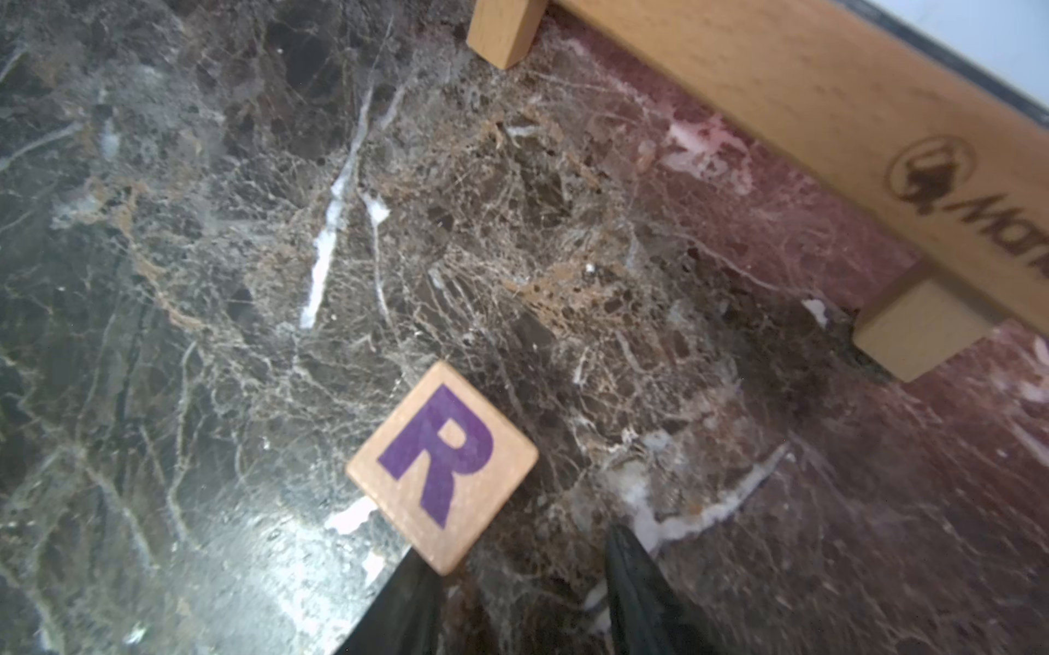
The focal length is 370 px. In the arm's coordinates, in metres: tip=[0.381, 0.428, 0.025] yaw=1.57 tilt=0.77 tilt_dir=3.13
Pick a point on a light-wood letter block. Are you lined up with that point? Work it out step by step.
Light-wood letter block: at (446, 460)
Spot straight below the gripper: (521, 542)
Error right in the picture: about -0.016 m
Error up in the picture: about 0.019 m
Picture right, in the arm's axes = (cos(yaw), sin(yaw)) = (cos(1.57), sin(1.57)) = (0.001, 1.000)
Picture up, in the arm's axes = (-sin(yaw), cos(yaw)) = (-1.000, 0.001)
Move = error right * picture right + error up * picture up = -0.016 * (0.001, 1.000) + 0.019 * (-1.000, 0.001) = (-0.019, -0.016) m
Goal = tip + move = (0.381, 0.428) + (-0.019, -0.016) = (0.362, 0.412) m
Length of the move = sqrt((-0.019)^2 + (-0.016)^2) = 0.025 m
Lined up (within 0.02 m)? 0.025 >= 0.02, so no
